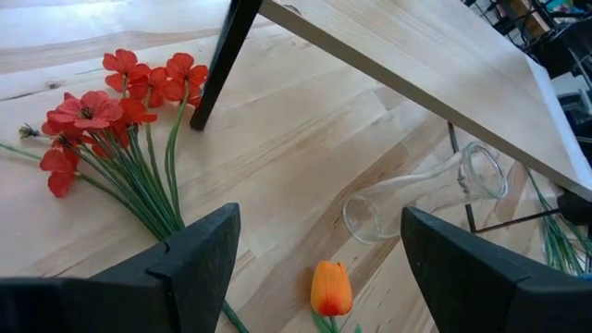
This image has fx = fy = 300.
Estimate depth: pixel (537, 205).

0.587 m

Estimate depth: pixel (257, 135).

0.312 m

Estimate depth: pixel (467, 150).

0.234 m

